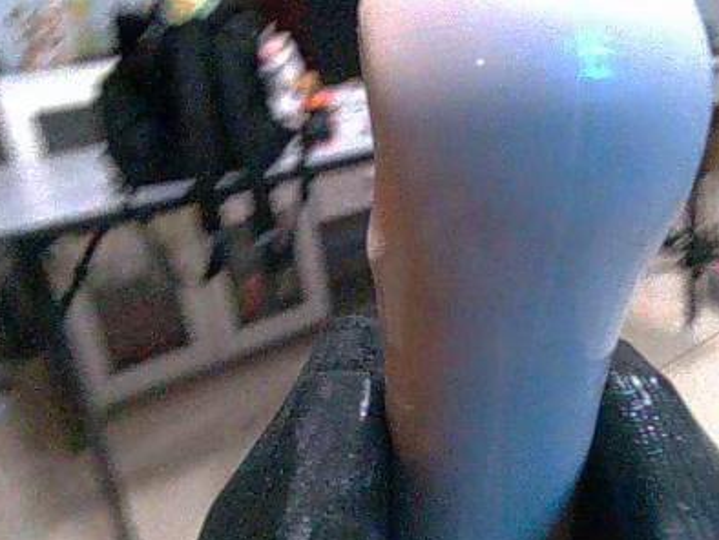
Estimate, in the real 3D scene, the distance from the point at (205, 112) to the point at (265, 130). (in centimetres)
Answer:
Close to 12.9 centimetres.
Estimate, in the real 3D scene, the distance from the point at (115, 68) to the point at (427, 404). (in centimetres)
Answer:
Close to 104.4 centimetres.
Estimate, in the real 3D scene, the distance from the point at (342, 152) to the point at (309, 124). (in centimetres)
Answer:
Close to 6.9 centimetres.
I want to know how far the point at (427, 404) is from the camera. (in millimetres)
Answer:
I'd estimate 62 millimetres.
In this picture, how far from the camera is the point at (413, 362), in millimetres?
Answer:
Maybe 61 millimetres.
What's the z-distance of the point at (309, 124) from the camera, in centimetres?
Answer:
It's 118.6 centimetres away.
